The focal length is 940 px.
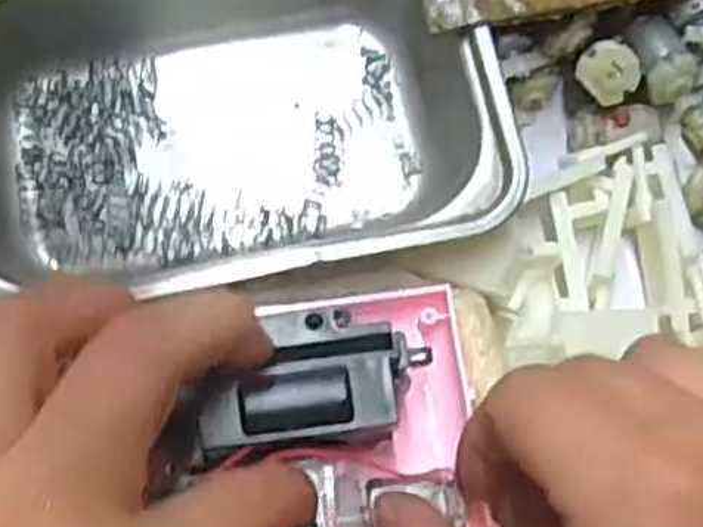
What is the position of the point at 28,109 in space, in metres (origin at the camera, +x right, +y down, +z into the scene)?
(-0.106, -0.050, 0.309)

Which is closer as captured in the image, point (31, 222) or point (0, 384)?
point (0, 384)

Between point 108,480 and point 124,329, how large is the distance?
3.1 centimetres

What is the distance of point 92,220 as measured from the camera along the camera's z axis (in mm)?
303

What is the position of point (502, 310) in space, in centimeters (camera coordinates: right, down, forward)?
(4.7, 1.5, 29.4)

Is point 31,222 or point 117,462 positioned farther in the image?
point 31,222

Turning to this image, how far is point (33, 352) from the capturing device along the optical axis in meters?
0.189

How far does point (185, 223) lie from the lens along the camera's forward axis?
30.7cm

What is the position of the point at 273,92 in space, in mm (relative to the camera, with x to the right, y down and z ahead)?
(-26, -58, 323)

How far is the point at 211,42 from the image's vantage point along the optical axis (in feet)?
1.074

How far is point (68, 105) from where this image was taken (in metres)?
0.313

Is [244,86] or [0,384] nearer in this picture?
[0,384]

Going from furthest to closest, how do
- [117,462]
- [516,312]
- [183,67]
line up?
[183,67]
[516,312]
[117,462]

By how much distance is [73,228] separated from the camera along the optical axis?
30.2 centimetres

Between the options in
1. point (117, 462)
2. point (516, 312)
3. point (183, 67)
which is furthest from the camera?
point (183, 67)

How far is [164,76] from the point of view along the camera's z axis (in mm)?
321

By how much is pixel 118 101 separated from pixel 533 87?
0.139 m

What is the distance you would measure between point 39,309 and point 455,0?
0.163m

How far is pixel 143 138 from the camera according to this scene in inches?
12.37

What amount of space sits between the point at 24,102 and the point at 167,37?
0.053 meters

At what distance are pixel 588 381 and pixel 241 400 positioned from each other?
83 mm

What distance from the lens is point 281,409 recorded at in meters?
0.233

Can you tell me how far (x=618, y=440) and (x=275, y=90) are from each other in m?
0.184
